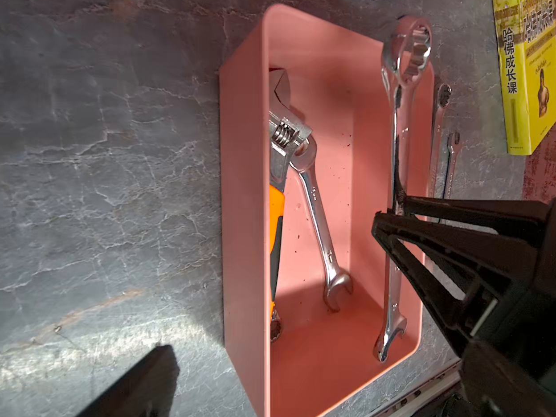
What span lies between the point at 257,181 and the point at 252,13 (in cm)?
14.3

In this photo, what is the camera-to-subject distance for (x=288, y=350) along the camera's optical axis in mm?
263

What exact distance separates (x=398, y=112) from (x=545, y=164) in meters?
0.686

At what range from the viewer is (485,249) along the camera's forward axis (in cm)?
12.8

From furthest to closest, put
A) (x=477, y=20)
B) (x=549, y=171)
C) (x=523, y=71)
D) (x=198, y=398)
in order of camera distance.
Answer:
(x=549, y=171) > (x=523, y=71) > (x=477, y=20) > (x=198, y=398)

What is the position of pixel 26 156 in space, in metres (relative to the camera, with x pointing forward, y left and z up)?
(0.182, 0.134, 0.027)

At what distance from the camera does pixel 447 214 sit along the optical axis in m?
0.159

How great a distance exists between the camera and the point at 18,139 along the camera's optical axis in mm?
179

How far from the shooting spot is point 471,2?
0.387 meters

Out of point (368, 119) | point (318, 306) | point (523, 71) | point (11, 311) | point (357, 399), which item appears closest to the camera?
point (11, 311)

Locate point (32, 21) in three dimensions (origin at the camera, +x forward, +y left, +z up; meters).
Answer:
(0.173, 0.129, 0.094)

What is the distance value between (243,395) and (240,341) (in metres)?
0.091

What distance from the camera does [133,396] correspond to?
8.3 cm

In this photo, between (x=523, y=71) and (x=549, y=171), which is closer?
(x=523, y=71)

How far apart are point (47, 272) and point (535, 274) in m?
0.250

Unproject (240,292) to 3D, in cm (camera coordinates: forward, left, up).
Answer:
(20.7, 2.3, -5.1)

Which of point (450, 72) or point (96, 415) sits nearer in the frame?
point (96, 415)

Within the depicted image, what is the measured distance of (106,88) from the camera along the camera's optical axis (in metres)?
0.194

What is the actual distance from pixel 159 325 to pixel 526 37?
0.613 m

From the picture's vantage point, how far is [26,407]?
0.200 meters

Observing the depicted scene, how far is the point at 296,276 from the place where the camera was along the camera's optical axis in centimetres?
28.3

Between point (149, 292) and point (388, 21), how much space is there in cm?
33.4

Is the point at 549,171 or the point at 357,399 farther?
the point at 549,171
